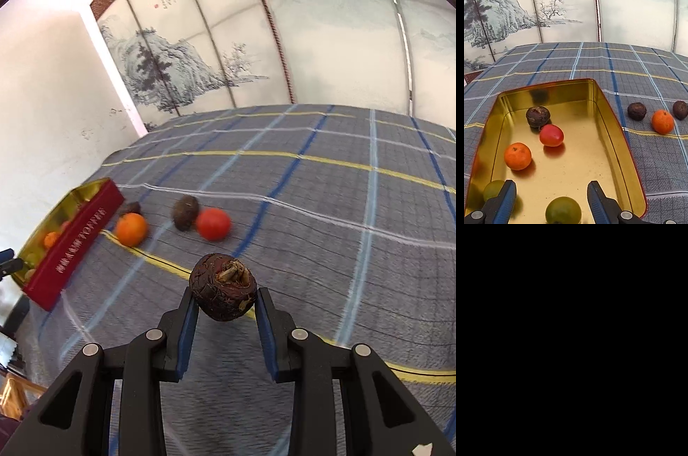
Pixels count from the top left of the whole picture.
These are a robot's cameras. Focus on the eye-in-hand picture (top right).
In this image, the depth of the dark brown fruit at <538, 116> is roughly 24.9 cm.
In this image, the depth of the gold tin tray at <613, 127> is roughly 21.2 cm.
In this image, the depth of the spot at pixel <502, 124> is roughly 25.9 cm.
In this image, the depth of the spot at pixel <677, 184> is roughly 16.8 cm.
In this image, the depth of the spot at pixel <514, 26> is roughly 110.6 cm.
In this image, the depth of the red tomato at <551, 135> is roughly 21.2 cm.
